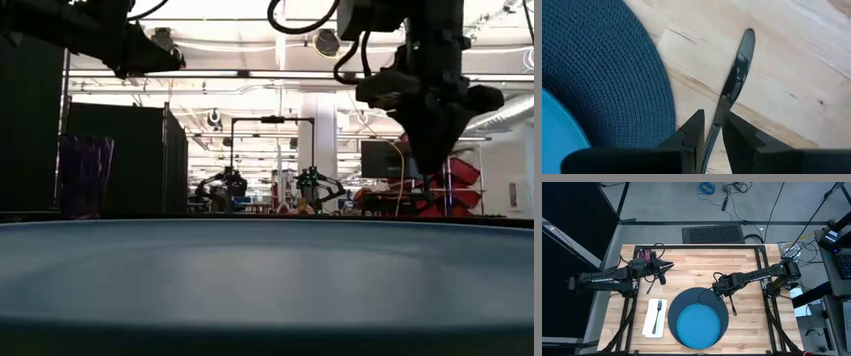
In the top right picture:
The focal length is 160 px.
(1) what's the real distance the surface at (644, 92) to the knife at (734, 87)
Solution: about 10.3 cm
(2) So how far is the surface at (568, 134) from the surface at (786, 39)?
Solution: about 26.6 cm
(3) Give me the range from the camera to the surface at (666, 100).
Solution: about 17.9 cm
(4) the depth at the knife at (734, 87)?
Solution: about 18.1 cm
(5) What's the depth of the surface at (592, 25) in this frame?
Solution: about 15.8 cm
(6) State how much farther from the camera the surface at (786, 39) is than the surface at (685, 134).
Solution: about 10.4 cm
(7) The surface at (644, 92) is how far from the camera?
Solution: about 17.6 cm
